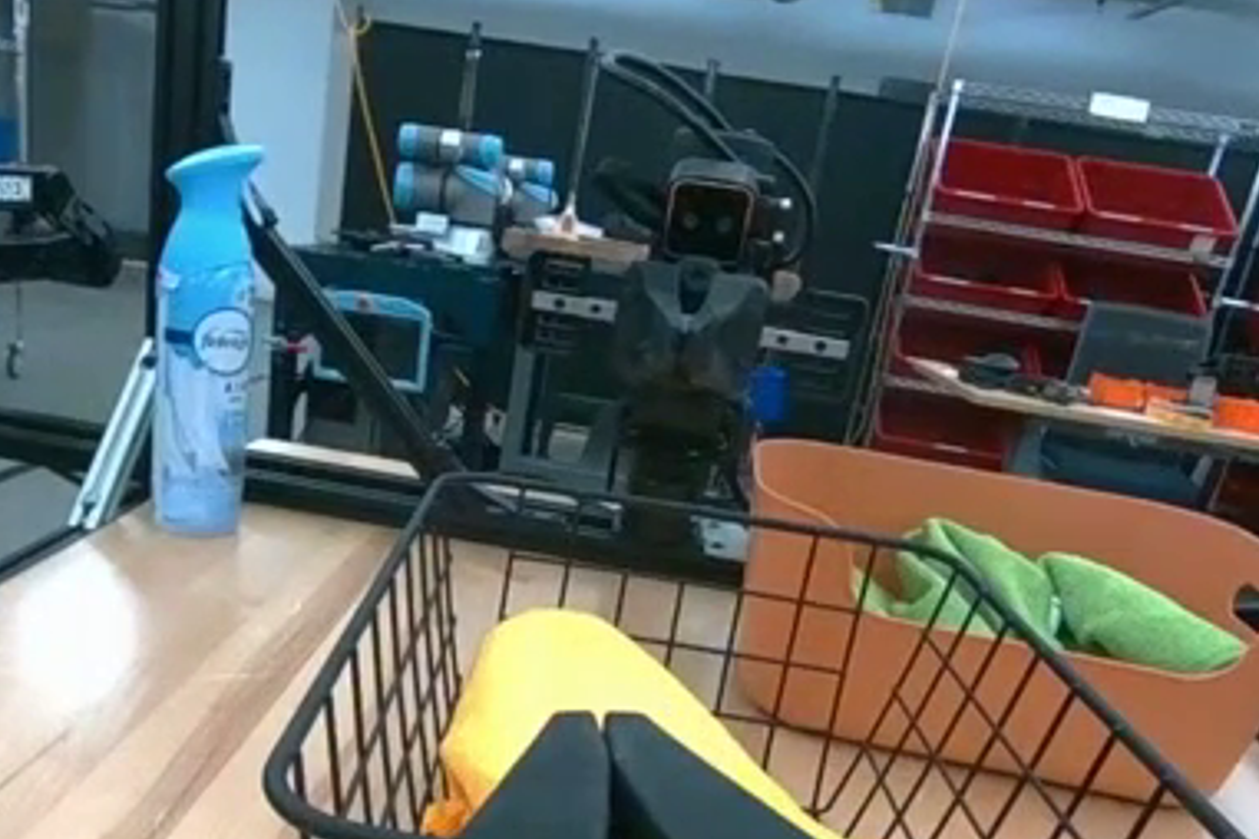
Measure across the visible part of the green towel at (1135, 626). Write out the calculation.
Actual span ≈ 8.7 cm
Endpoints: (1054, 586), (1220, 669)
Apparent span = √((1220 - 1054)² + (669 - 586)²) = 186 px
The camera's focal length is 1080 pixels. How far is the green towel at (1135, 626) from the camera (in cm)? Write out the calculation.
Distance from the camera = focal length · actual span / apparent span = 1080 · 8.7 / 186 = 50.5 cm
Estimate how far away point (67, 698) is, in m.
0.474
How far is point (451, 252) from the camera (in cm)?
264.3
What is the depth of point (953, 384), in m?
2.917
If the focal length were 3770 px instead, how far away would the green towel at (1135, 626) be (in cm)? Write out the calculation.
Distance from the camera = focal length · actual span / apparent span = 3770 · 8.7 / 186 = 176.3 cm
